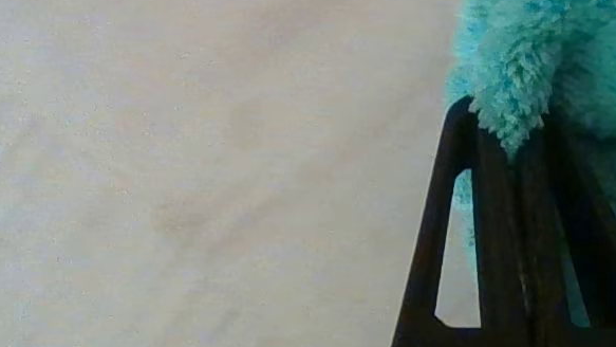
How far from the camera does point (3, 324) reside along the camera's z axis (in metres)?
0.178

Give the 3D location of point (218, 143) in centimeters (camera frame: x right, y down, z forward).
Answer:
(-1.9, -0.7, 16.3)

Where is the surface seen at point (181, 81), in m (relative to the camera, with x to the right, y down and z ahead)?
(-0.028, -0.021, 0.166)

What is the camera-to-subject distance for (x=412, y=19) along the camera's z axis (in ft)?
0.490

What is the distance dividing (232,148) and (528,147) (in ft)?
0.250

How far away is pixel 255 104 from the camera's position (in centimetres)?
16.0

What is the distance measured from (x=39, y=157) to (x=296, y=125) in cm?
6.3

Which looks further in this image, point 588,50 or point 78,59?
point 78,59

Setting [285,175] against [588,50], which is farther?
[285,175]

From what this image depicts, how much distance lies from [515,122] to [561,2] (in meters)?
0.021

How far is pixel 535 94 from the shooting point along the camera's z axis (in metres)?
0.107

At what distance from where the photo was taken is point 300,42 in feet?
0.516

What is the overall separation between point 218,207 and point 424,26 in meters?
0.062

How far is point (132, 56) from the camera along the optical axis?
0.170 m

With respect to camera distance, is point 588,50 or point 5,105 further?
point 5,105

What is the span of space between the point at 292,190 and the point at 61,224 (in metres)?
0.056

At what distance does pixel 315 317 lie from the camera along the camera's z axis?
15.4 cm

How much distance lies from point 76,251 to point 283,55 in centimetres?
6.6

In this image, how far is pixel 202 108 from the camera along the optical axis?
0.164 metres

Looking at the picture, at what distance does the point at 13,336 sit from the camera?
177 mm

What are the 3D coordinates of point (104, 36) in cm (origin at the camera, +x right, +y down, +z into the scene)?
(-4.7, -3.2, 17.2)
